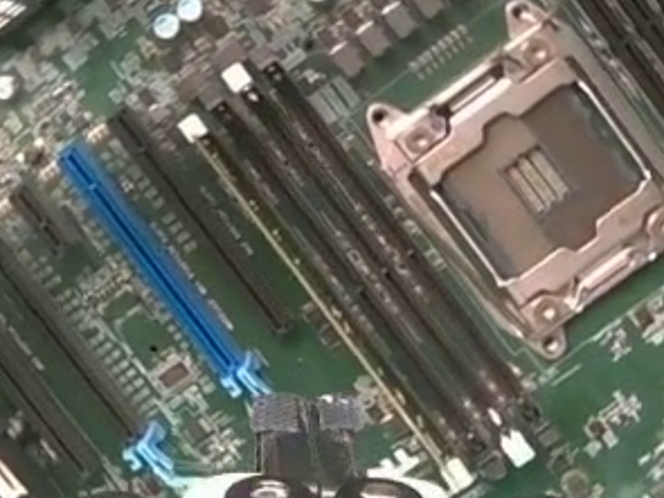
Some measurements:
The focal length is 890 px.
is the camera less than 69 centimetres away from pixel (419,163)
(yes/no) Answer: yes
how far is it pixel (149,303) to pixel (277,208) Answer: I'd say 54 millimetres.
